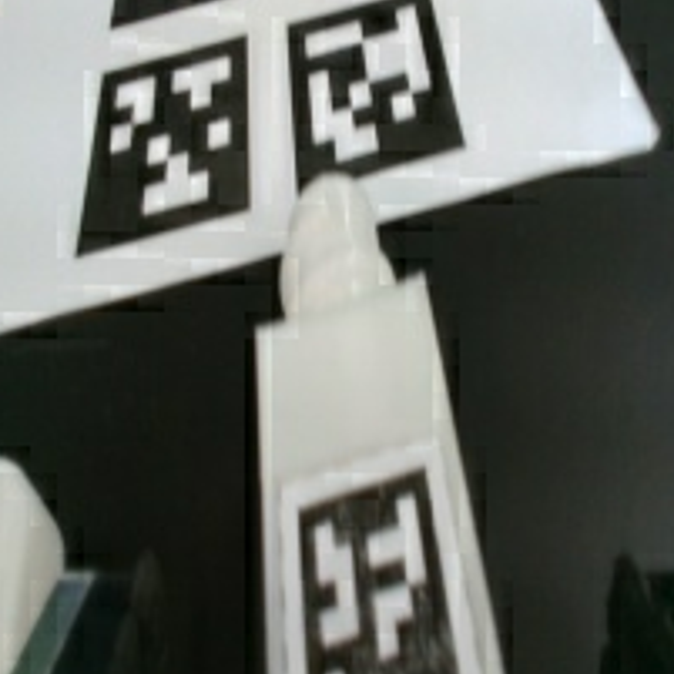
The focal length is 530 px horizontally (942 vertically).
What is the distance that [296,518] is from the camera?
7.7 centimetres

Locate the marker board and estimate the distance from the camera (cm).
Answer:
[514, 115], 15.1 cm

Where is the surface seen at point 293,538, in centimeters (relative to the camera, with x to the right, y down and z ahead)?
(-0.6, 1.6, 7.6)

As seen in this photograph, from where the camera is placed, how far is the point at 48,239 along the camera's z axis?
0.507ft

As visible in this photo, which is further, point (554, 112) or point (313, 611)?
point (554, 112)

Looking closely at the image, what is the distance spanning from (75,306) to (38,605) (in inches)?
2.31

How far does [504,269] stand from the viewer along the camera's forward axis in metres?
0.132

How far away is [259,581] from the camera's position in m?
0.110

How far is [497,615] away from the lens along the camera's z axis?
0.101 meters

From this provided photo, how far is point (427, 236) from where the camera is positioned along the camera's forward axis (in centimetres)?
13.9

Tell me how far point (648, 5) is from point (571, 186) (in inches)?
2.18

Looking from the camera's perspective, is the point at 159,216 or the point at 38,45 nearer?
the point at 159,216

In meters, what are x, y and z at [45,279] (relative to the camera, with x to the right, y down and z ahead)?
(-0.080, -0.009, 0.149)

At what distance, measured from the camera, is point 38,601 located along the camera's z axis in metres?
0.097

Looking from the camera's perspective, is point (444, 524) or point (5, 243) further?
point (5, 243)

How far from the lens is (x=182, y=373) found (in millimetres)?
132

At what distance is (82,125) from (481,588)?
15.3 cm

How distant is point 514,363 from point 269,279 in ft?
0.205
